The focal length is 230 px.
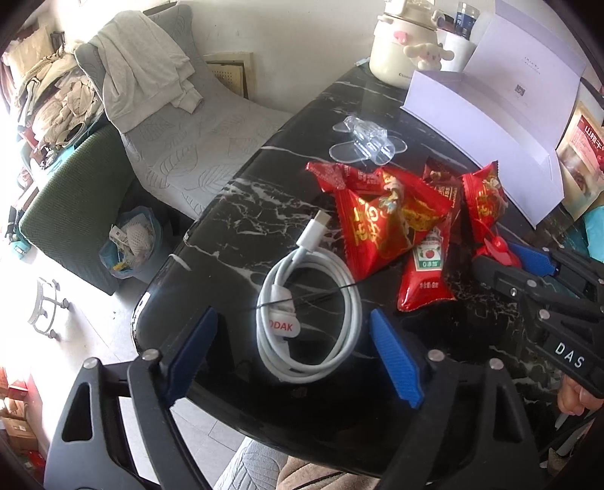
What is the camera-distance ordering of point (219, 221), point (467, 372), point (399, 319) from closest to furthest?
1. point (467, 372)
2. point (399, 319)
3. point (219, 221)

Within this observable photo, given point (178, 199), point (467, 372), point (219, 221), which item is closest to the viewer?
point (467, 372)

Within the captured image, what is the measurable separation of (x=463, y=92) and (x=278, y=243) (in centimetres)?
45.5

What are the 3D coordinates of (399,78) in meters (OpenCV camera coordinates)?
(0.153, -0.237, 0.249)

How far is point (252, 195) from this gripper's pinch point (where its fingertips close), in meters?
0.080

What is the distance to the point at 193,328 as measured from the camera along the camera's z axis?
90mm

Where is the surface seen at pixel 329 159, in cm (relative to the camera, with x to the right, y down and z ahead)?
(2.9, -6.8, 18.1)

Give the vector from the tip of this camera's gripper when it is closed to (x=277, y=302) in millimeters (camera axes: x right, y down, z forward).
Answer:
(-8, -6, -23)

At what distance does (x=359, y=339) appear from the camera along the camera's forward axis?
0.114m

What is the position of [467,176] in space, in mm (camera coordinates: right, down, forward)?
(132, -50, 135)

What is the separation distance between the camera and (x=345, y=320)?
0.114 metres

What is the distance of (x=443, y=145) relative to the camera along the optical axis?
0.667ft

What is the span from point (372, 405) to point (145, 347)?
0.444ft

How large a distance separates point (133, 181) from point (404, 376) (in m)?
0.943

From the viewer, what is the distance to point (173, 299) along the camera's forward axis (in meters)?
0.124

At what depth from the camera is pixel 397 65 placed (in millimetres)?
232

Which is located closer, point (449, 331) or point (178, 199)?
point (449, 331)

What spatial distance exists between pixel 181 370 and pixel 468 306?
0.167 meters

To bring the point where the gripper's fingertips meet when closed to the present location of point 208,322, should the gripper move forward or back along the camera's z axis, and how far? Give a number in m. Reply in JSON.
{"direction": "back", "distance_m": 0.027}

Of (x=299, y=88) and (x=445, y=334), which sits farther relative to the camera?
(x=299, y=88)

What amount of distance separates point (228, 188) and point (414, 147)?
0.179 meters

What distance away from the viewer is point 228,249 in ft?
0.459

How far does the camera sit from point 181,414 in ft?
2.032

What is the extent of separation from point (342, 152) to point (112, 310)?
1.154m

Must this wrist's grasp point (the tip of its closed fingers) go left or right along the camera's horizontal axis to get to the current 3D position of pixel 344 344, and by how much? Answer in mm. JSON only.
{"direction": "right", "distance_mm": 26}

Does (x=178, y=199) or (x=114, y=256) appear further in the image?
(x=114, y=256)

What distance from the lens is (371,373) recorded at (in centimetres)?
10.4
